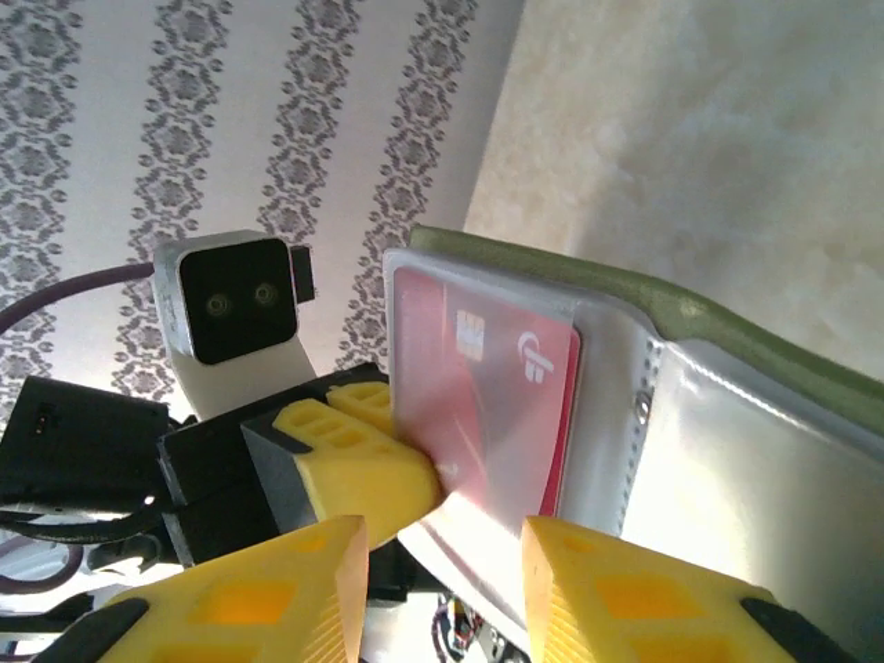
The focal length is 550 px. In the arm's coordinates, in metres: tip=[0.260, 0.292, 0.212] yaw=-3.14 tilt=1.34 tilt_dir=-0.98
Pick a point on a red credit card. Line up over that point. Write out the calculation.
Red credit card: at (484, 365)
Going straight down, the gripper lands: right of the image
Error right in the image ~ -0.006 m
Error up in the image ~ 0.039 m
Image right, in the arm's axes = (cos(yaw), sin(yaw)) = (cos(-3.14), sin(-3.14)) = (-1.000, -0.002)
Image up, in the arm's axes = (-sin(yaw), cos(yaw)) = (0.002, -1.000)
Move = error right * image right + error up * image up = -0.006 * (-1.000, -0.002) + 0.039 * (0.002, -1.000) = (0.006, -0.039) m
Goal = tip + move = (0.260, 0.292) + (0.006, -0.039) = (0.266, 0.253) m
Distance to move = sqrt(0.006**2 + (-0.039)**2) = 0.039 m
Lined up to begin with (within 0.02 m)? 0.039 >= 0.02, so no
